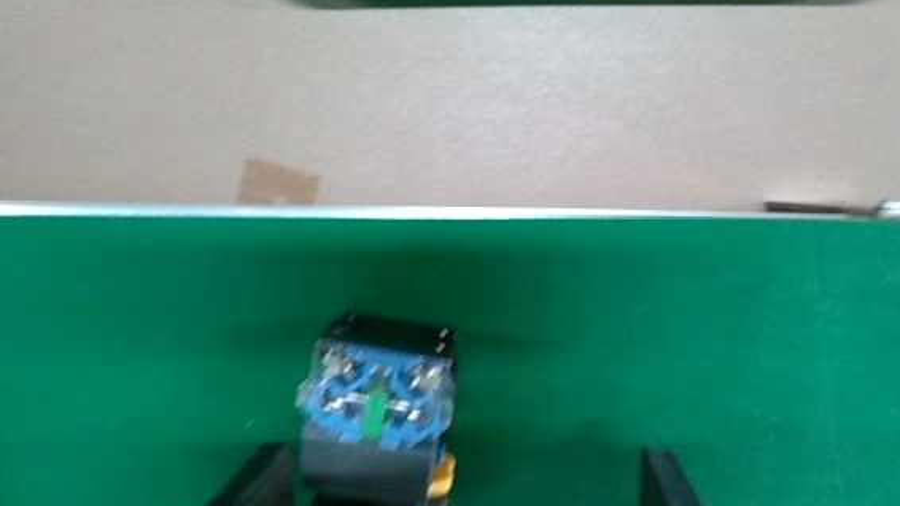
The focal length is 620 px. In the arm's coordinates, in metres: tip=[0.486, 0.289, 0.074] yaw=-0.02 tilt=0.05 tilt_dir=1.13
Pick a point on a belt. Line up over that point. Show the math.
Belt: at (716, 336)
Where the gripper would land: (473, 448)
Error right in the picture ≈ 0.069 m
Error up in the picture ≈ 0.030 m
Picture right, in the arm's axes = (cos(yaw), sin(yaw)) = (cos(-0.02), sin(-0.02)) = (1.000, -0.020)
Picture up, in the arm's axes = (-sin(yaw), cos(yaw)) = (0.020, 1.000)
Move = error right × picture right + error up × picture up = 0.069 × (1.000, -0.020) + 0.030 × (0.020, 1.000) = (0.070, 0.029) m
New position = tip + move = (0.486, 0.289) + (0.070, 0.029) = (0.556, 0.318) m
Length of the move = √(0.070² + 0.029²) = 0.076 m
Lined up before moving (within 0.02 m)? 0.076 ≥ 0.02, so no
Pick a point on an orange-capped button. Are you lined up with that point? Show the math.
Orange-capped button: at (374, 438)
Where the gripper would land: (473, 448)
Error right in the picture ≈ -0.019 m
Error up in the picture ≈ 0.020 m
Picture right, in the arm's axes = (cos(yaw), sin(yaw)) = (cos(-0.02), sin(-0.02)) = (1.000, -0.020)
Picture up, in the arm's axes = (-sin(yaw), cos(yaw)) = (0.020, 1.000)
Move = error right × picture right + error up × picture up = -0.019 × (1.000, -0.020) + 0.020 × (0.020, 1.000) = (-0.019, 0.020) m
New position = tip + move = (0.486, 0.289) + (-0.019, 0.020) = (0.467, 0.309) m
Length of the move = √((-0.019)² + 0.020²) = 0.028 m
Lined up (within 0.02 m)? 0.028 ≥ 0.02, so no
